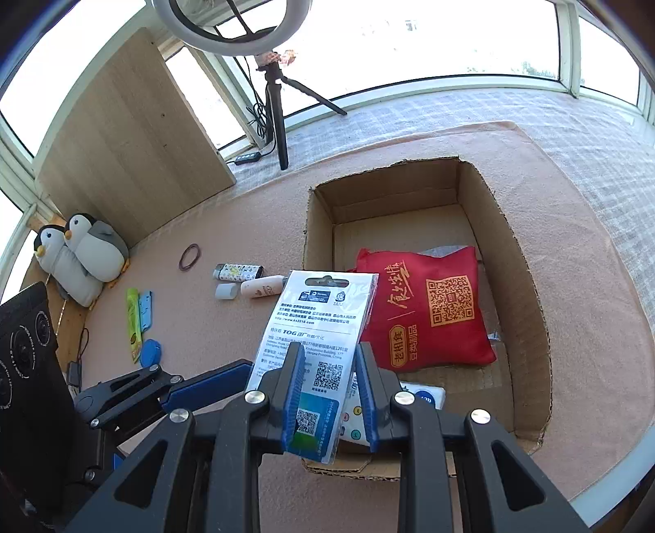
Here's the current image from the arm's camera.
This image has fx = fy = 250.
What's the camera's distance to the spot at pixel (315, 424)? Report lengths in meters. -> 0.110 meters
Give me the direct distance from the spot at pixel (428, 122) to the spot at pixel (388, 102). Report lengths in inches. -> 5.4 inches
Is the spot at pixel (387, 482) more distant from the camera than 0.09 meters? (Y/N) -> Y
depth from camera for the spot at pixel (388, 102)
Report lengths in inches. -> 17.0 inches
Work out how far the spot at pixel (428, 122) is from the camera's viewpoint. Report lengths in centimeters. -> 35.7 centimeters
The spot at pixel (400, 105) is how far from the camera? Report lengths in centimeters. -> 41.1 centimeters
